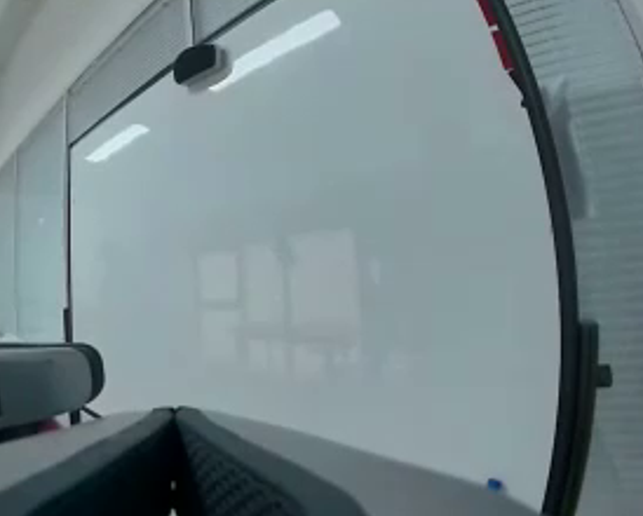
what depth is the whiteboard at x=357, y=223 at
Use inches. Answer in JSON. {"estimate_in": 20.0}
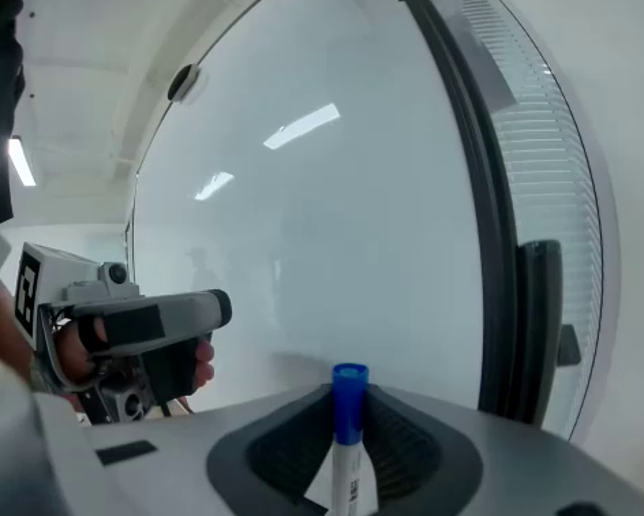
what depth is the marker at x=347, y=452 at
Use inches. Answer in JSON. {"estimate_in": 3.4}
